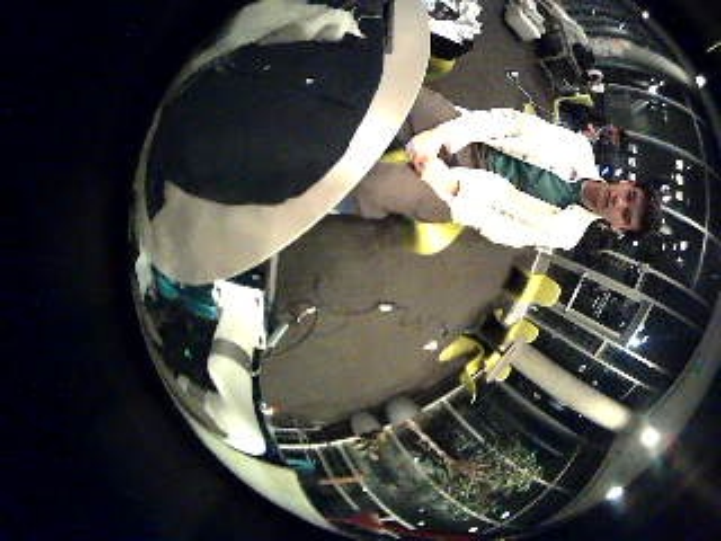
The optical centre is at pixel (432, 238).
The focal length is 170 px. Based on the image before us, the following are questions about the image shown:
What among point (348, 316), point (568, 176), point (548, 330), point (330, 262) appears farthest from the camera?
point (548, 330)

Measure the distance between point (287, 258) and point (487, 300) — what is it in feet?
7.981

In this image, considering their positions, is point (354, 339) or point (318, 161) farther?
point (354, 339)

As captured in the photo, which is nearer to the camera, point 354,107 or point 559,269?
point 354,107

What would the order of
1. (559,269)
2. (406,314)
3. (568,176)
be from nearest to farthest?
(568,176)
(406,314)
(559,269)

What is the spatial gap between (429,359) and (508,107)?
127.02 inches

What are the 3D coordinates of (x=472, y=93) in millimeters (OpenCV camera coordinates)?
(335, -1233, 1140)

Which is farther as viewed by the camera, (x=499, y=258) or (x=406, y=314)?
(x=499, y=258)

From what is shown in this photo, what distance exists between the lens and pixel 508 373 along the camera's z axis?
7.661ft

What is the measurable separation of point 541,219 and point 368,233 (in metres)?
0.972

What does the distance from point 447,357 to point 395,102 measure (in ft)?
9.053

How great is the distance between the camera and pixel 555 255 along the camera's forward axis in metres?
2.839

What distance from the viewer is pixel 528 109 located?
1529 millimetres

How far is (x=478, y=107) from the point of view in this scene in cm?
122.3

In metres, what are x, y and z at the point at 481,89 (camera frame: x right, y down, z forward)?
(0.435, -1.344, 1.172)

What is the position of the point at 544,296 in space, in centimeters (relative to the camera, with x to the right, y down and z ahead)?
(174.3, 91.0, 227.1)

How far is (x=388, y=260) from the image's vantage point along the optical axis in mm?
1219

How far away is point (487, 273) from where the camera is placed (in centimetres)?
210.1

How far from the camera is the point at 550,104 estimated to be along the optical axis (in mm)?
1889

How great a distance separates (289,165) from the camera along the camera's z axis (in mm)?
190

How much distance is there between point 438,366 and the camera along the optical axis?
2220 mm

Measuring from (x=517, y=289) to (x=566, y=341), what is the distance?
68.16 inches

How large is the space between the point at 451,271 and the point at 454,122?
4.547 ft
